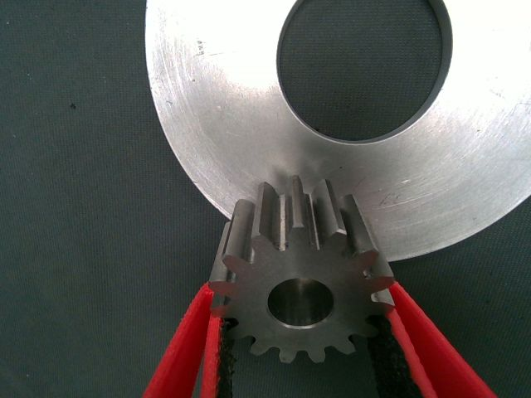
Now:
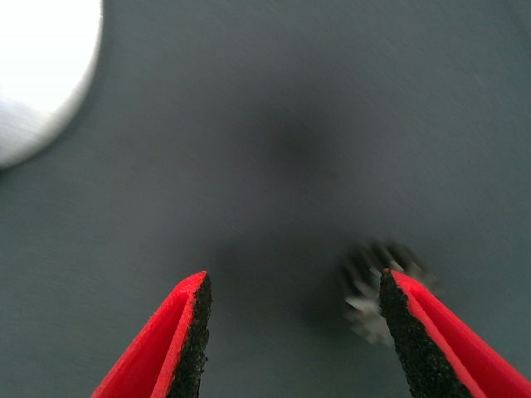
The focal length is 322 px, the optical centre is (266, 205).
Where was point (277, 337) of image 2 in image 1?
out of view
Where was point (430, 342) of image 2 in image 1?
on the gripper
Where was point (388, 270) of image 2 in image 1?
on the gripper
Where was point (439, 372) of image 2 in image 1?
on the gripper
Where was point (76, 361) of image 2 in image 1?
out of view
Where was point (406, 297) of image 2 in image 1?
on the gripper
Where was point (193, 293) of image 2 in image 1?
on the gripper
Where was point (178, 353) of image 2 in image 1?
on the gripper
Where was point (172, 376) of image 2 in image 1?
on the gripper
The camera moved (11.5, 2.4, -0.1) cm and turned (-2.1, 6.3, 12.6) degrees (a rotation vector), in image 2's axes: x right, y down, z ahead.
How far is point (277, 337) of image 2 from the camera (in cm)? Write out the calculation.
In image 1: out of view, so can't triangulate
Estimated depth ~ 16.4 cm
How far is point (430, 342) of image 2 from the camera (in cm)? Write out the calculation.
In image 1: it moves with the camera, so can't triangulate
Estimated depth ~ 6.7 cm
